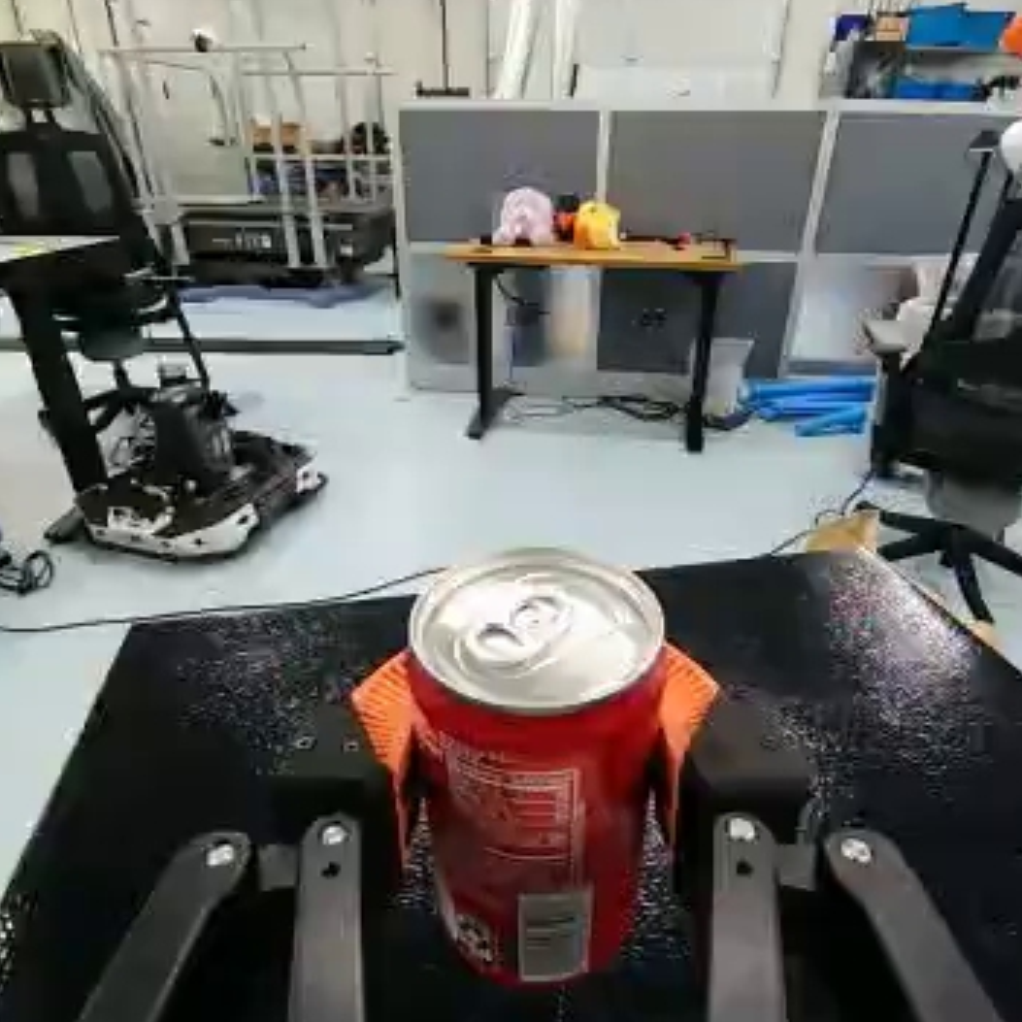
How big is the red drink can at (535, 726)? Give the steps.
Actual size ≈ 11.3 cm
Edge pixels: (535, 551), (535, 982)
Size in the image = 982 - 551 = 431 px
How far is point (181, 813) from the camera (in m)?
0.285
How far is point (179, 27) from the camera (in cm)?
605.5
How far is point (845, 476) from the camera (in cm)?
253.7
